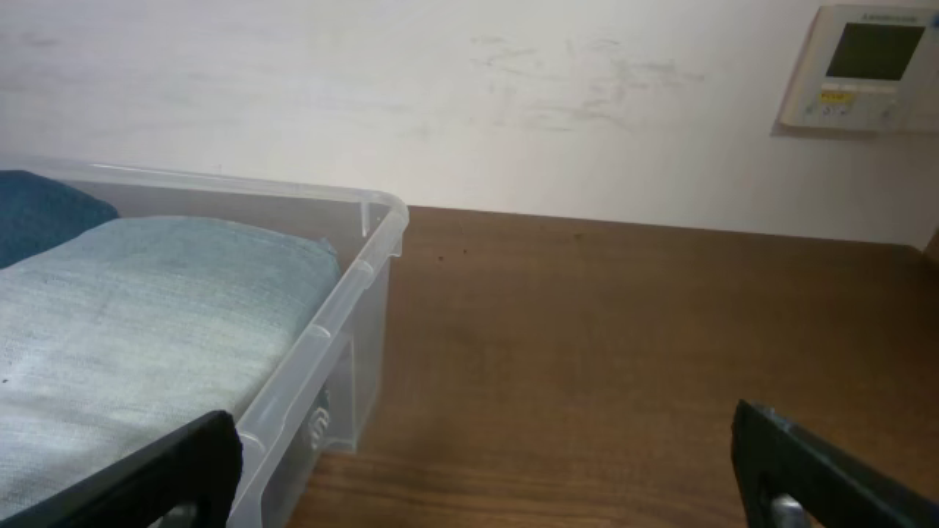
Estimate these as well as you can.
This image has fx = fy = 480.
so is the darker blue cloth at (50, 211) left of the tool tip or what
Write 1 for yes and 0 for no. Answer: 1
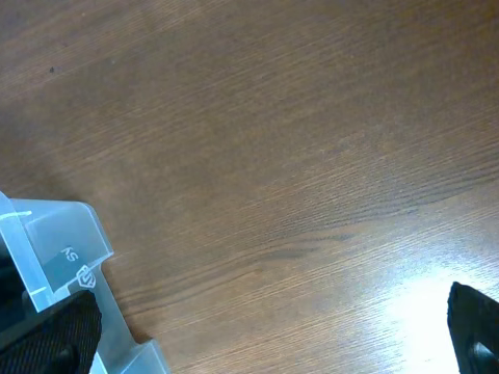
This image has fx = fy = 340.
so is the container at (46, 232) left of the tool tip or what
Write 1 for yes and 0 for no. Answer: 1
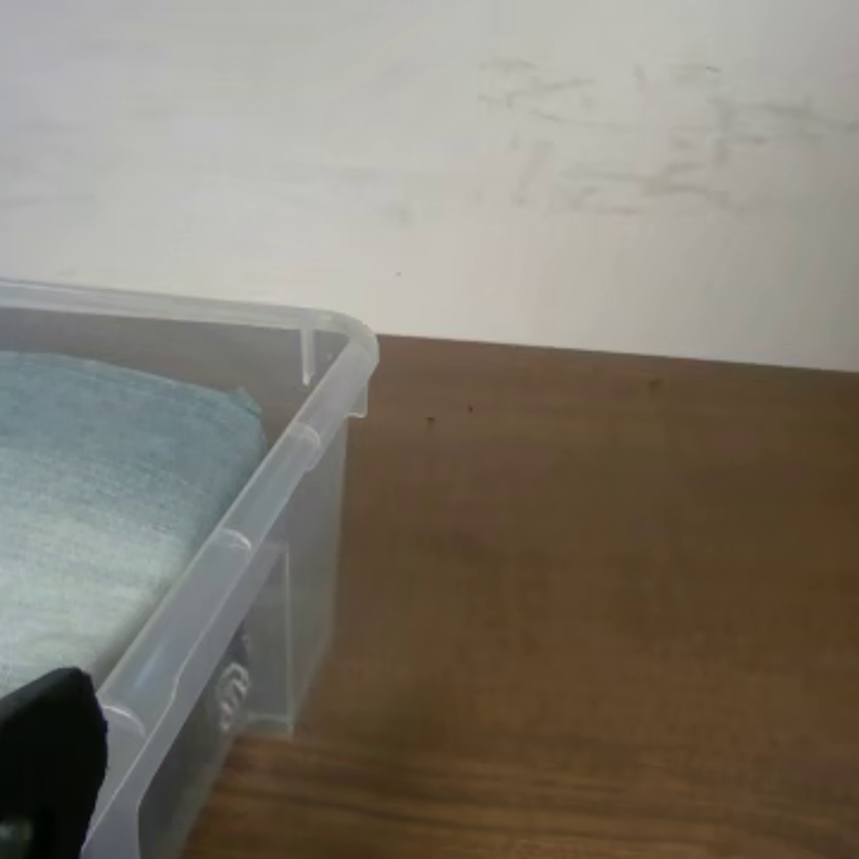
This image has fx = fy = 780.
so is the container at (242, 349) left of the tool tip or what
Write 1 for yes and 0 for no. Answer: 1
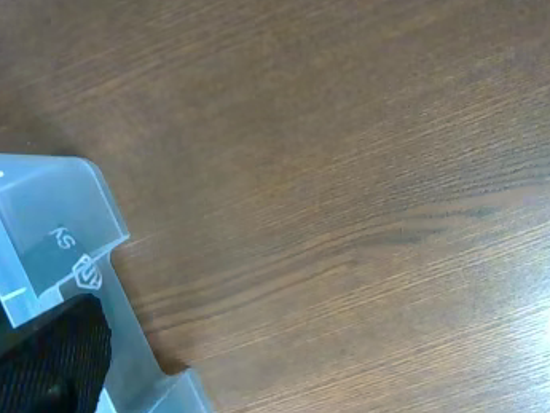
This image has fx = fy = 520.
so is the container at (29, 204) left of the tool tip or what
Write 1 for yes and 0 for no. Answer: 1
